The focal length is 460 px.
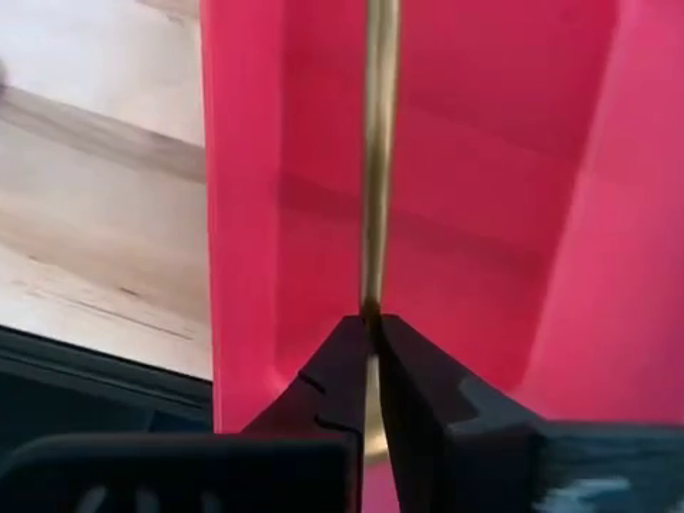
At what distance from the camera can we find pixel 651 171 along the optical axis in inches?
6.52

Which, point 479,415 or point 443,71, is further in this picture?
point 443,71

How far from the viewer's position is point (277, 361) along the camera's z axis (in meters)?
0.190

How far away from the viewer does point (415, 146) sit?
0.159 meters

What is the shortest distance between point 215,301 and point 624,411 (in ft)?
0.571

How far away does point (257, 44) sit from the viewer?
143 millimetres

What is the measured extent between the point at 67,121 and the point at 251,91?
0.211ft

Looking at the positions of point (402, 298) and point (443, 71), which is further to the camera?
point (402, 298)

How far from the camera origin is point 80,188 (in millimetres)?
162

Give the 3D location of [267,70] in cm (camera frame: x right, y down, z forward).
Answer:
(-2.4, -5.9, 14.7)

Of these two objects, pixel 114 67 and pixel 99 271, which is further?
pixel 99 271

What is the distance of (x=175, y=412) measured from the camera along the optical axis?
19.7 centimetres

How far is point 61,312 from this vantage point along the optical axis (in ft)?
0.590

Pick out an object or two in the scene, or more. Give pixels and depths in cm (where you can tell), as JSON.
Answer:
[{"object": "slender gold metal spoon", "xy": [379, 157]}, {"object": "pink plastic tray", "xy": [604, 200], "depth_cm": 16.9}]

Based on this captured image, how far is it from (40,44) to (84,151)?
1.37 inches

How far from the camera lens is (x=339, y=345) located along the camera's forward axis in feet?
0.282

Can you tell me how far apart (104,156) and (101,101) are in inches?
0.71

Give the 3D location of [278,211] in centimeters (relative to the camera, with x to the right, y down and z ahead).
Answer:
(-2.3, -1.6, 16.6)
